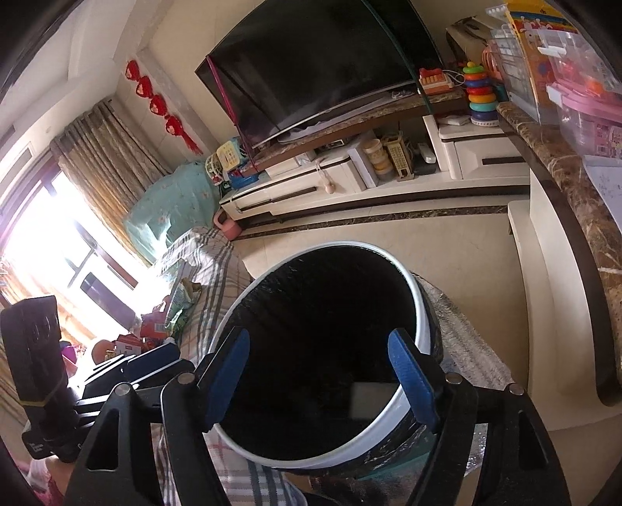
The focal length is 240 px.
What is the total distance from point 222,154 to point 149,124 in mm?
1303

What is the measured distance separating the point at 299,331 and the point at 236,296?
0.13 meters

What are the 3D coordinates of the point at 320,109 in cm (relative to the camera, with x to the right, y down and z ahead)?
(2.4, -80.4, 103.0)

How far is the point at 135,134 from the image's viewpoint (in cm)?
176.9

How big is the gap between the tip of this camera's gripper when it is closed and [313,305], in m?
0.14

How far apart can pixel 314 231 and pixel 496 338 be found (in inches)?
40.50

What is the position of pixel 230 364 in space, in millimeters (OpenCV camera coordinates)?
(-34, 39, 86)

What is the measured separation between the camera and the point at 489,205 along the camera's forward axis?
29.60 inches

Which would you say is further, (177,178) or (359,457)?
(177,178)

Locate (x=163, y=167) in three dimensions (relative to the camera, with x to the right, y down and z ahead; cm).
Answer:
(-168.7, -110.6, 210.7)

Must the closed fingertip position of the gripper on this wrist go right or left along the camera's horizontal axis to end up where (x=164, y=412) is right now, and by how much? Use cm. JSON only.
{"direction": "left", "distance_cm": 4.5}

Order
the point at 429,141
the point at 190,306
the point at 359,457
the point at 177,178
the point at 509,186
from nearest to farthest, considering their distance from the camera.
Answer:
the point at 359,457
the point at 190,306
the point at 509,186
the point at 429,141
the point at 177,178

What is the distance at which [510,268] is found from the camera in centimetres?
56.1

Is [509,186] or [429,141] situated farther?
[429,141]

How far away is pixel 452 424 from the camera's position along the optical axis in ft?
0.16

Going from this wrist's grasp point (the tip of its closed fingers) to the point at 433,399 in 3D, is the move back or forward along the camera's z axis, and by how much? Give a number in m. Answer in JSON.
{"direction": "back", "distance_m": 0.067}

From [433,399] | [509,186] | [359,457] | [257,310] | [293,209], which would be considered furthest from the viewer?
[293,209]

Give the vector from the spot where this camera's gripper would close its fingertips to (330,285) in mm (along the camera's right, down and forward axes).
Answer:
(15, -17, 124)

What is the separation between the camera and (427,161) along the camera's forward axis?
36.24 inches

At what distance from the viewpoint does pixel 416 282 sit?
0.490 feet

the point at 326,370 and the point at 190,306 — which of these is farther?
the point at 190,306

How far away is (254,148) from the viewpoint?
1374mm

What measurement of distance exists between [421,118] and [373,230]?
24.46 inches

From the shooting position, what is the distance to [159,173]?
82.17 inches

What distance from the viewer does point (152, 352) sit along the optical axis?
16.8 cm

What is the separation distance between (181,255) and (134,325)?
24.5 cm

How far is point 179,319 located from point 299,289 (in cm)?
20.5
